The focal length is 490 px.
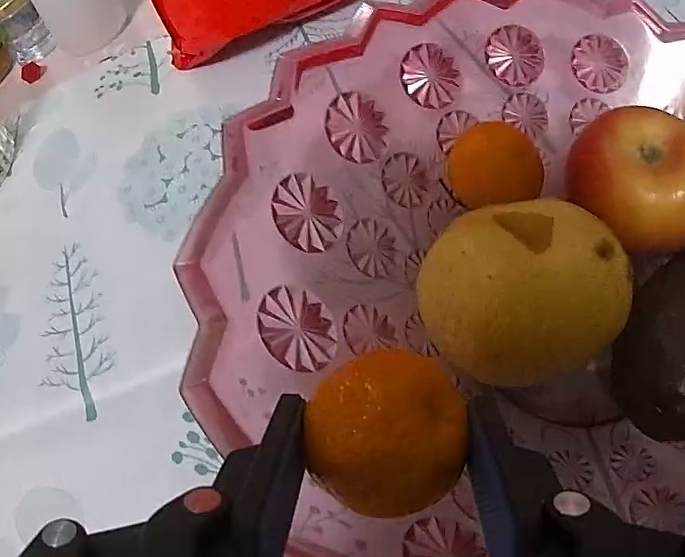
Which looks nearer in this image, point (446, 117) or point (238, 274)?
point (238, 274)

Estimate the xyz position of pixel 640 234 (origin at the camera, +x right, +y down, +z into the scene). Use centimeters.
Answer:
(10.6, -1.6, 15.1)

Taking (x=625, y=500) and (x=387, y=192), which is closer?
(x=625, y=500)

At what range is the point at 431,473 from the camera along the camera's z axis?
0.098 m

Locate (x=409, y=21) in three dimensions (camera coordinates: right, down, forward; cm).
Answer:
(2.7, -10.8, 18.4)

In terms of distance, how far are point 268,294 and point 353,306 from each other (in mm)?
34

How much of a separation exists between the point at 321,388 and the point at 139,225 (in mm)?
166

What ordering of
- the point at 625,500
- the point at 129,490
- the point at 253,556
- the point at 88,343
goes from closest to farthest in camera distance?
the point at 253,556 → the point at 625,500 → the point at 129,490 → the point at 88,343

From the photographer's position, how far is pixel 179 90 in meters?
0.273

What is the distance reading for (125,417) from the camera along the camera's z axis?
7.56 inches

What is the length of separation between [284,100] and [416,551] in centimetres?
15.2

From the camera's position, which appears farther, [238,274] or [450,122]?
[450,122]

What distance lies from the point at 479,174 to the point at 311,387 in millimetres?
100

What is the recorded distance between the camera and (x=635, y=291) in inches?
5.82

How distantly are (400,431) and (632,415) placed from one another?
3.77 inches

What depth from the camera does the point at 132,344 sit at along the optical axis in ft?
0.676

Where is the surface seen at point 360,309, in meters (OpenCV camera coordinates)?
(0.006, 0.011, 0.172)

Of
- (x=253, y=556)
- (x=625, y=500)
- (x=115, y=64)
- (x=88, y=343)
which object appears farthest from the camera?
(x=115, y=64)

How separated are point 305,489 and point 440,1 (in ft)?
0.625

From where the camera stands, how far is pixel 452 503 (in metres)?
0.136

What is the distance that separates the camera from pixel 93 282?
222 millimetres

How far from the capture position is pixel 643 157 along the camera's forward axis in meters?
0.149

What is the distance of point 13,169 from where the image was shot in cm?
26.8
